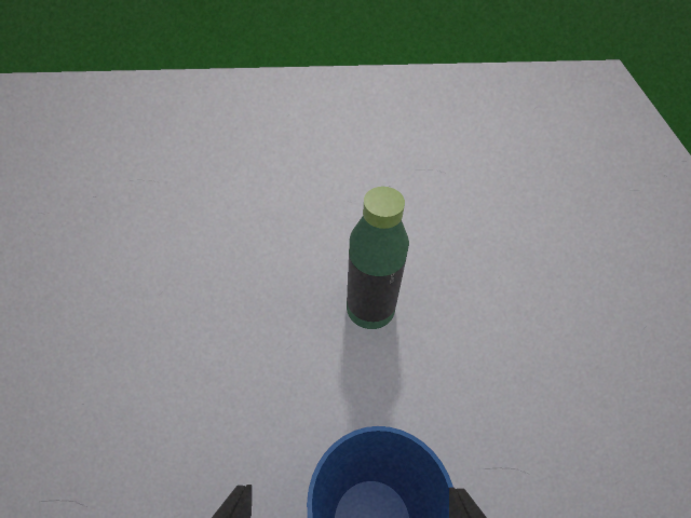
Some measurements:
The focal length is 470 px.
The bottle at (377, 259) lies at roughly 36.0 centimeters from the camera.
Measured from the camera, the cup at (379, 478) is 36.0 centimeters away.
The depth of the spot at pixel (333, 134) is 61.6 centimeters.
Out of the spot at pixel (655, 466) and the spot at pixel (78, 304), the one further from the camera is the spot at pixel (78, 304).
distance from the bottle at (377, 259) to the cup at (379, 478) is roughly 16.9 centimeters
